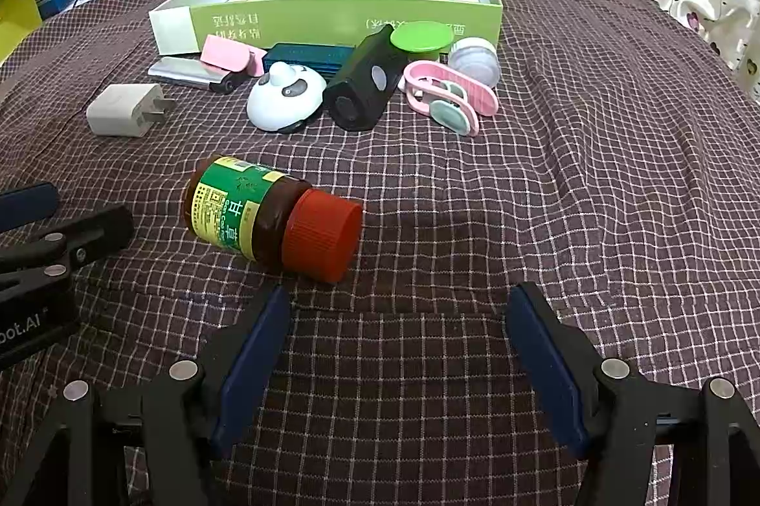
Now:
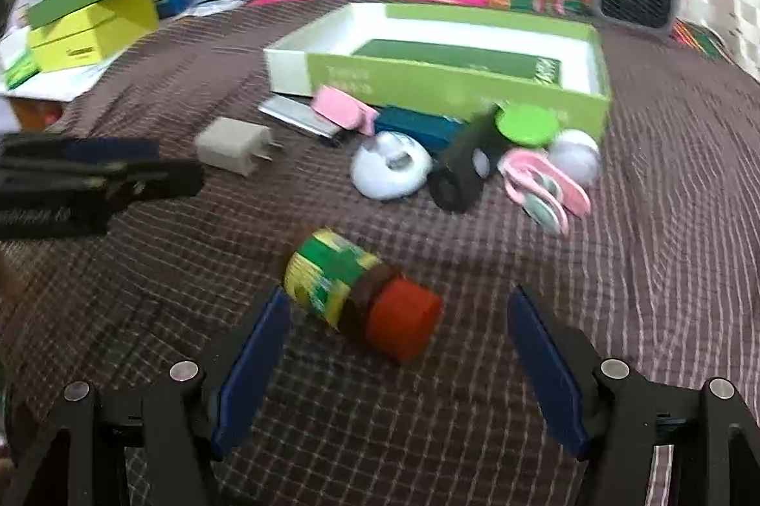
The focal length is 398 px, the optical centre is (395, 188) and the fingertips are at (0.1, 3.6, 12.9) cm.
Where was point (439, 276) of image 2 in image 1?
[353, 189]
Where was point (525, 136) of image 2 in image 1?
[421, 47]
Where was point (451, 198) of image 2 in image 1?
[352, 116]
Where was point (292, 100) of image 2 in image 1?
[181, 59]
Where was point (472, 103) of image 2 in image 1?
[363, 29]
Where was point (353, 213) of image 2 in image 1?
[254, 146]
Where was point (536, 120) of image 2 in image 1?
[431, 30]
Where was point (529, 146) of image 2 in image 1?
[426, 56]
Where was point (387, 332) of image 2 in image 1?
[307, 252]
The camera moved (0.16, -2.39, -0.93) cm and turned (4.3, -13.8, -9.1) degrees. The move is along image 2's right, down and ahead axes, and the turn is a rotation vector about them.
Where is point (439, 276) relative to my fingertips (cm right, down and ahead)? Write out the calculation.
Match in image 1: (353, 189)
Lens distortion: small
With the camera's turn undone = (353, 189) rotated by (-4.3, 13.8, 9.1) degrees = (447, 220)
Parallax in y = 220 - 276 = -56 px
Pixels from centre = 220 - 188 = 32 px
Depth = (focal length * move down - pixels from centre * move ahead) / parallax = (398 * (-2.39) - 32 * (-0.93)) / (-56) = (-951.22 - (-29.76)) / (-56) = -921.46 / (-56) = 16.5 cm
Right of the camera = (x - centre x) * depth / focal length = (439 - 395) * 16.5 / 398 = 1.8 cm
Down from the camera = (y - centre y) * depth / focal length = (276 - 188) * 16.5 / 398 = 3.6 cm
Offset = (right, down, depth) - fingertips = (1.8, 3.6, 16.5) - (0.1, 3.6, 12.9) = (1.7, 0.0, 3.6) cm
Between the fingers? no
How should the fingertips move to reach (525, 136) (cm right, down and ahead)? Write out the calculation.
Match in image 1: (421, 47)
Lens distortion: too large to triangulate
Estimated depth ≈ 19.3 cm
Right of the camera ≈ 6.6 cm
Down from the camera ≈ -2.6 cm
Offset = (right, down, depth) - fingertips = (6.6, -2.6, 19.3) - (0.1, 3.6, 12.9) = (6.5, -6.2, 6.4) cm
Between the fingers? no
